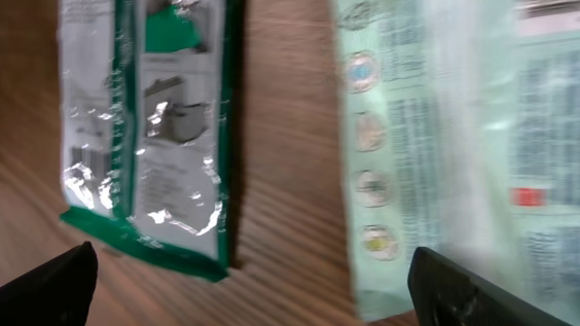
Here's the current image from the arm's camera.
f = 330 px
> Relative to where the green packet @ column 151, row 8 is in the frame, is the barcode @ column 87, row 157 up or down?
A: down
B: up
A
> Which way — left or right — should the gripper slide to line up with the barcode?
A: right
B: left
B
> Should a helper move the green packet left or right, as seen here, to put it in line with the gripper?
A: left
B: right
B
